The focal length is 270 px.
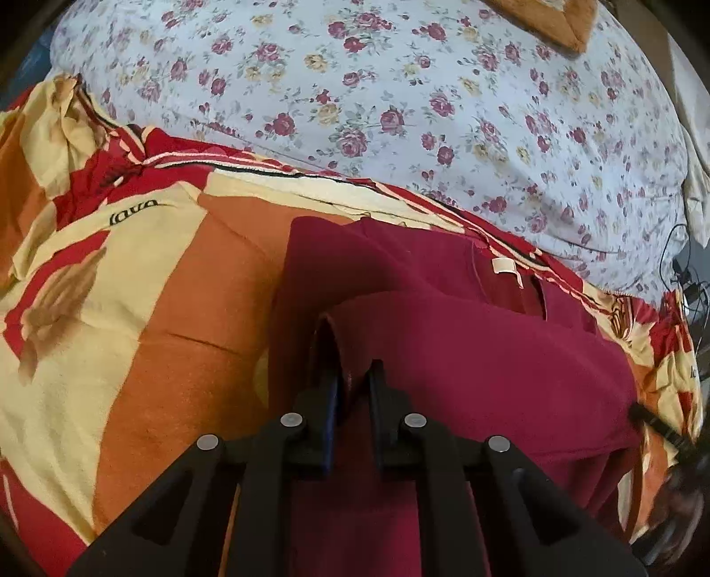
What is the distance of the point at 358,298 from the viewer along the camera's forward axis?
5.16 inches

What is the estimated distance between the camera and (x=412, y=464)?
0.06 metres

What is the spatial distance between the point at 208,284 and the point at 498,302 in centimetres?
22.7

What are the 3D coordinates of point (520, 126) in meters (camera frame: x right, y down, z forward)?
(0.203, -0.210, 0.241)

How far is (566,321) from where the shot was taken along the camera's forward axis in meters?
0.23

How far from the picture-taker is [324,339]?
117mm

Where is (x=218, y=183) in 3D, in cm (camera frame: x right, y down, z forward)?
(-13.0, -10.9, 22.0)

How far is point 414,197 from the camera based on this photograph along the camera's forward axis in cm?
27.9

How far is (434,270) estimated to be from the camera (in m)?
0.21

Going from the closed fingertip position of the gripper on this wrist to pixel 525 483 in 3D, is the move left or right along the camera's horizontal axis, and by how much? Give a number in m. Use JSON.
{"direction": "right", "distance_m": 0.045}

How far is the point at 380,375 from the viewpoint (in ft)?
0.34

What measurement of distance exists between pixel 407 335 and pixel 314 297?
0.05 m

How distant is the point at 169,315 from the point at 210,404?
59 mm

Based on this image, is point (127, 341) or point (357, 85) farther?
point (357, 85)

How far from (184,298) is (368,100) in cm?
24.8

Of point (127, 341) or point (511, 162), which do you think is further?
point (511, 162)

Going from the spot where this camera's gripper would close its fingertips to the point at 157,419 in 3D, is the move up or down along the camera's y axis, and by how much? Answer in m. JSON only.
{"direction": "down", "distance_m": 0.026}

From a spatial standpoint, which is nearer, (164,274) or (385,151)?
(164,274)

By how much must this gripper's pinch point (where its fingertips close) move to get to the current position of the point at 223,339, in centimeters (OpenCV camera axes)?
(-7.2, -1.2, 0.6)

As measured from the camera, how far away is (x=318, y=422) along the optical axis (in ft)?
0.26

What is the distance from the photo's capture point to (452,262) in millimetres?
220

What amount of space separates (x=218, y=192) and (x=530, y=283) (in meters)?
0.33

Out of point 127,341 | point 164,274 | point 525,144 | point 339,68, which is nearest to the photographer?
point 127,341

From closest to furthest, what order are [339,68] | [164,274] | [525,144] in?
1. [164,274]
2. [339,68]
3. [525,144]

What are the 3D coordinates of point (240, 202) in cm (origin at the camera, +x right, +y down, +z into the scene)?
(-9.8, -8.1, 20.9)

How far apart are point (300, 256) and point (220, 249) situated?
0.07 meters

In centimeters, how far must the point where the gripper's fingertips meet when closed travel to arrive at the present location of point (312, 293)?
4.3
